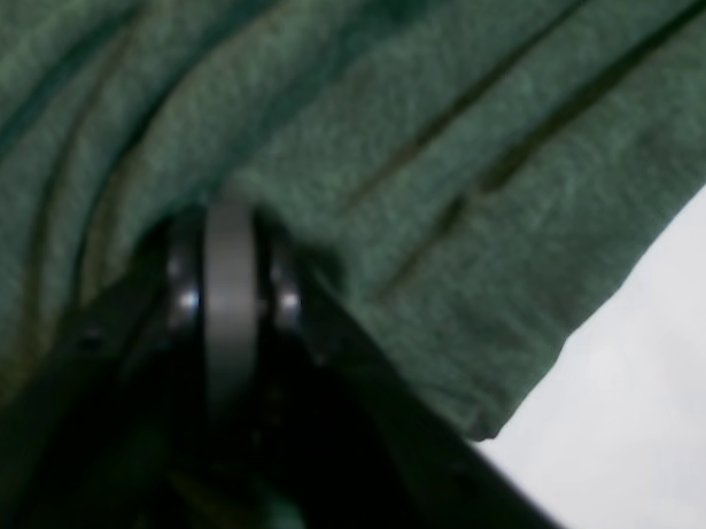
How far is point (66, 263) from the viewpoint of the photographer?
0.363 feet

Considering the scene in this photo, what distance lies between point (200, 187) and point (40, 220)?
0.106 ft

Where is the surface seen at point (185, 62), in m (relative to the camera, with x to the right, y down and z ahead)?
(-0.033, -0.039, 0.118)

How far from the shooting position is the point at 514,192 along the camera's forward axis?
0.418ft

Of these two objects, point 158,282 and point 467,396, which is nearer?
point 158,282

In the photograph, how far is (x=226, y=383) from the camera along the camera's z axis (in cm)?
9.7

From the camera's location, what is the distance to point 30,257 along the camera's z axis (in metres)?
0.112

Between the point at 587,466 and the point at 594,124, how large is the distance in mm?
79

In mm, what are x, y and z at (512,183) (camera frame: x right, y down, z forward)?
(29, -16, 129)

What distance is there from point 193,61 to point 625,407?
0.407ft

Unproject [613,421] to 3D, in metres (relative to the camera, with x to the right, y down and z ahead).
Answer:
(0.058, 0.037, 0.158)

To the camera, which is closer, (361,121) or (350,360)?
(350,360)

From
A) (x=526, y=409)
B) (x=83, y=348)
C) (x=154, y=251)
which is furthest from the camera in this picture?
(x=526, y=409)

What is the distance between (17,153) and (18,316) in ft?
0.106

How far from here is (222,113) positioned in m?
0.118

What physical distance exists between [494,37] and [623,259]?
0.169 feet

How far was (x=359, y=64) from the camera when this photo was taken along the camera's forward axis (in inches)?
5.12

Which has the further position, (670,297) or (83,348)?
(670,297)

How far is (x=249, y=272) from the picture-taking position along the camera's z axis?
0.324 ft

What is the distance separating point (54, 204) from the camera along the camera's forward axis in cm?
11.3

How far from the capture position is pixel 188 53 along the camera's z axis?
11.8 centimetres

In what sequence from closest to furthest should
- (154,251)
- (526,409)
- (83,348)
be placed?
(83,348) → (154,251) → (526,409)

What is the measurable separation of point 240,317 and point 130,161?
4.4cm
